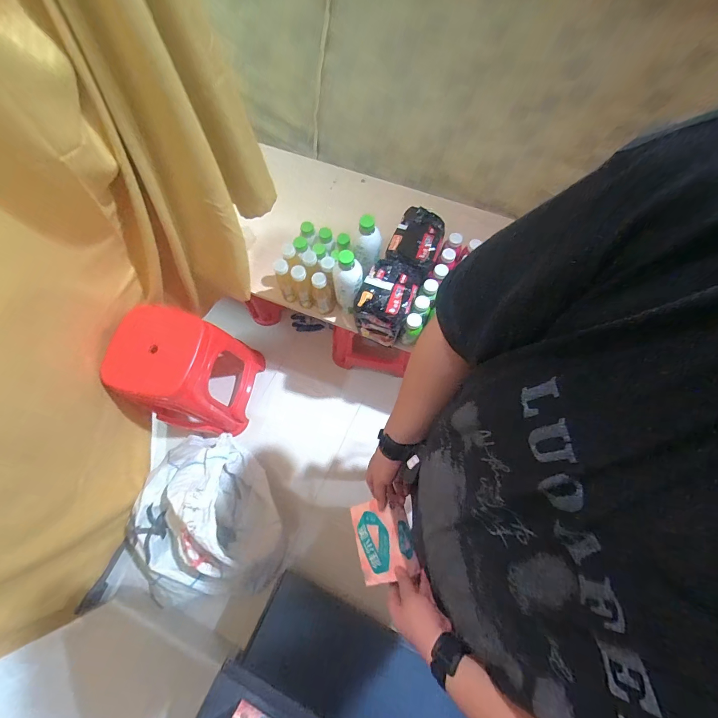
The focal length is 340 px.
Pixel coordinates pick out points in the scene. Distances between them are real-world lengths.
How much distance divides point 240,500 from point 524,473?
1.158 m

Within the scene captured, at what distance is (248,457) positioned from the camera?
4.288 ft

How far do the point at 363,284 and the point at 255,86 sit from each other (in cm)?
91.6

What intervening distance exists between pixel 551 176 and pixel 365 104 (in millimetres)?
647

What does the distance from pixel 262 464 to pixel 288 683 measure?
655mm

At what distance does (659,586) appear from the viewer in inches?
7.33

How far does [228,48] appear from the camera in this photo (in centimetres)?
116.7

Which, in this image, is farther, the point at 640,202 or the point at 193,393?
the point at 193,393

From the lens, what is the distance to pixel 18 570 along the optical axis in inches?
33.62

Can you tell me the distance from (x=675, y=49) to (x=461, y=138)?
1.700ft

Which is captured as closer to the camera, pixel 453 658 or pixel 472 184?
pixel 453 658

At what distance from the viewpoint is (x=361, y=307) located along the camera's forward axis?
90.7 centimetres

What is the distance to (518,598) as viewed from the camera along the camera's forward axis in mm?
267

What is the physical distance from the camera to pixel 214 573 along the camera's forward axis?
99.5 centimetres

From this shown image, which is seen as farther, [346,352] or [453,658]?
[346,352]

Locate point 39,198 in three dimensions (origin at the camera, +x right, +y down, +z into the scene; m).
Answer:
(-0.654, -0.328, 0.693)

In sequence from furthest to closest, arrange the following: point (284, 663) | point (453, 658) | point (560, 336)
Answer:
point (284, 663) > point (453, 658) > point (560, 336)

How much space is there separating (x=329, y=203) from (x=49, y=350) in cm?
98.0

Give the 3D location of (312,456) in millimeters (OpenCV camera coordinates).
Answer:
(-188, 389, 1353)

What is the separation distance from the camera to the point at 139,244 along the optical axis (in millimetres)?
946

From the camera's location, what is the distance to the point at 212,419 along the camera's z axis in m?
1.257

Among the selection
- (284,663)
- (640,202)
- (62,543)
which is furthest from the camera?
(62,543)

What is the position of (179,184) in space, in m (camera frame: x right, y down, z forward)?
(-0.432, -0.421, 0.817)
